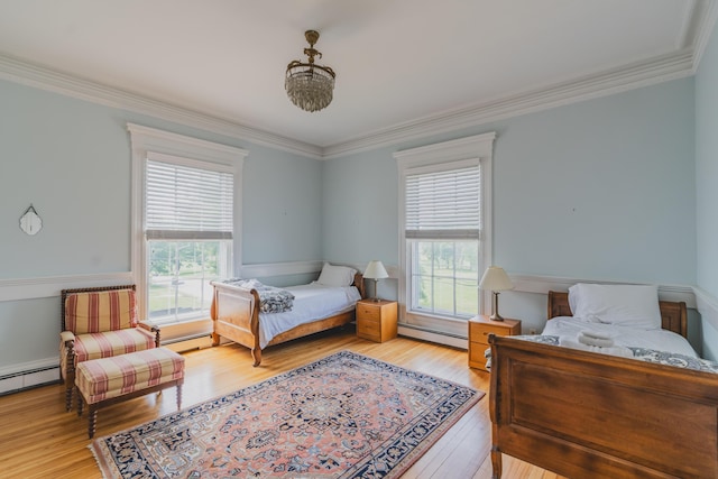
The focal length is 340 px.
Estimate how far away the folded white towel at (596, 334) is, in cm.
193.0
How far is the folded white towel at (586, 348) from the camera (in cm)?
174.9
